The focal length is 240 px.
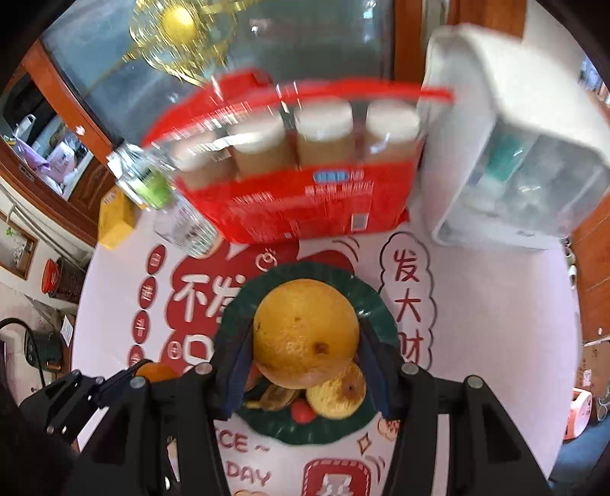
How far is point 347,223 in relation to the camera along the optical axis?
1.000 feet

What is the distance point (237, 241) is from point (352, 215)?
0.575 ft

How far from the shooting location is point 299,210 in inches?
10.67

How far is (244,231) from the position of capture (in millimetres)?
312

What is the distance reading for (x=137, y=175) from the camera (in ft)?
1.08

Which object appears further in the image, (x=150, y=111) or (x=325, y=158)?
(x=150, y=111)

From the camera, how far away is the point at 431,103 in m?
0.16

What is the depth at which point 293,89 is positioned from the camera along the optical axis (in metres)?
0.16

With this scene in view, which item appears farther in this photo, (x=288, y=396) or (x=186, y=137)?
(x=288, y=396)

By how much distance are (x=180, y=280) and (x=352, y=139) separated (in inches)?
13.54

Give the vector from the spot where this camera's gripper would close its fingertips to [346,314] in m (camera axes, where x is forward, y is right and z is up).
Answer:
(-0.025, 0.018, 0.012)

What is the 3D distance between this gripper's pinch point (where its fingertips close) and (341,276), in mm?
174

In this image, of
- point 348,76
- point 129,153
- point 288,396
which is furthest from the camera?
point 129,153

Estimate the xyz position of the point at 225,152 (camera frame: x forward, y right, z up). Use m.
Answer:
(0.206, -0.081, 0.111)

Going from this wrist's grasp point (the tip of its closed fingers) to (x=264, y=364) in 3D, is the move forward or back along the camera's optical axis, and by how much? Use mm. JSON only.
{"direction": "back", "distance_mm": 27}

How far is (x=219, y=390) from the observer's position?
0.07 m

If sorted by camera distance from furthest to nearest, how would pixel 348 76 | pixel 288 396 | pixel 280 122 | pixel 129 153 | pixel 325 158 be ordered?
1. pixel 129 153
2. pixel 348 76
3. pixel 288 396
4. pixel 325 158
5. pixel 280 122

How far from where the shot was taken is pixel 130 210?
0.44 m

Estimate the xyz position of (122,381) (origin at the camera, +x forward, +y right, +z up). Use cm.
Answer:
(10.5, -12.5, -8.1)

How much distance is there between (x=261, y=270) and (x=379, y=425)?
0.28 m

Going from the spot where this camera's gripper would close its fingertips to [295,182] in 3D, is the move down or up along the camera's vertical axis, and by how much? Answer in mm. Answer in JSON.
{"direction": "up", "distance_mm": 117}

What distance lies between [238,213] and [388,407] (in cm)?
25.4

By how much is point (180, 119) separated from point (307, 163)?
5.59 inches

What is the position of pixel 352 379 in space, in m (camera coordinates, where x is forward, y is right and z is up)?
(0.222, 0.050, -0.124)

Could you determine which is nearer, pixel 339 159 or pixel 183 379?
pixel 183 379

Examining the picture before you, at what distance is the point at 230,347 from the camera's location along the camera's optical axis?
3.59 inches

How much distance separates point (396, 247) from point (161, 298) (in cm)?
40.2
